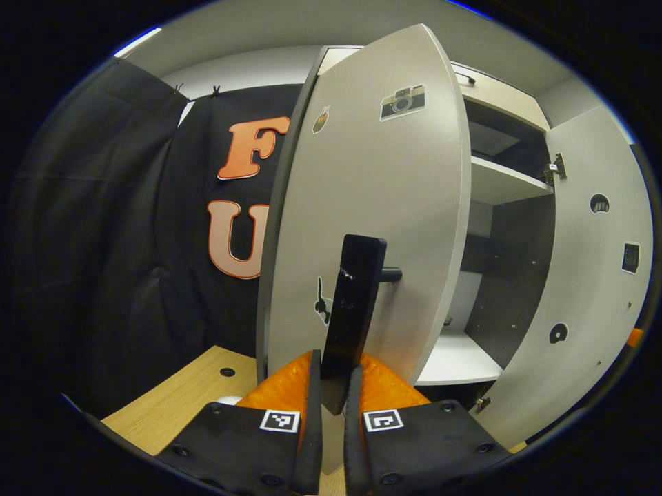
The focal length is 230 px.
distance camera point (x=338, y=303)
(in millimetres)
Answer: 105 mm.
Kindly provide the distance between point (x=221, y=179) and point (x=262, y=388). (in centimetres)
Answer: 45.1 cm.
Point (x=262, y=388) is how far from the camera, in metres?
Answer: 0.078 m.
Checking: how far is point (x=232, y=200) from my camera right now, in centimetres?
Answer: 41.2 cm.
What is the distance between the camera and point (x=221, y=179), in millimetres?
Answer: 405 mm.
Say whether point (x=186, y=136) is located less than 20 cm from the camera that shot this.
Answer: No.
